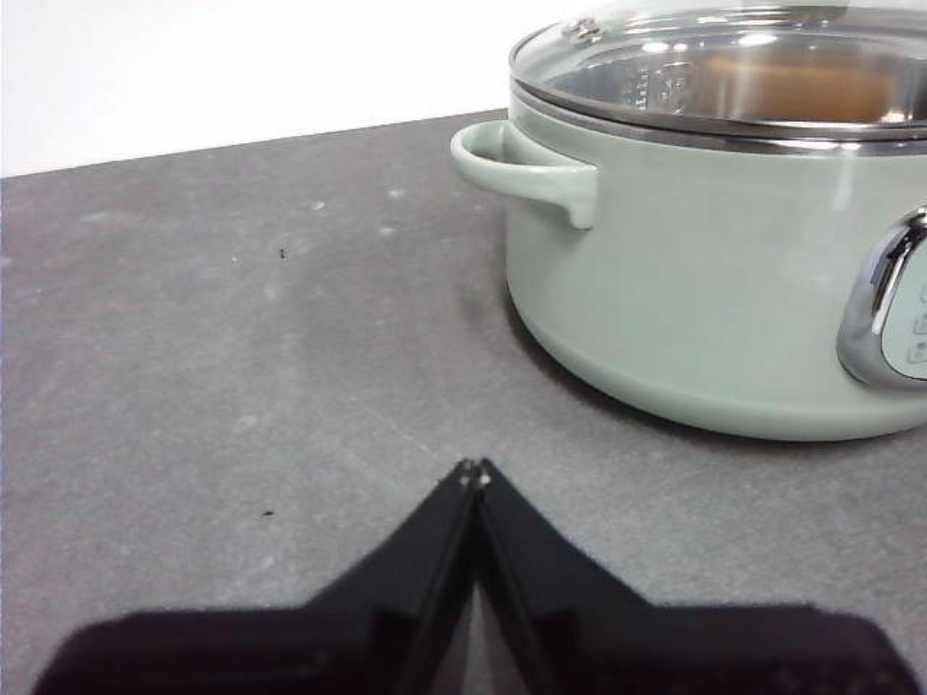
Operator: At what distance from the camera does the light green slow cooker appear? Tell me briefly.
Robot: 0.217 m or so.
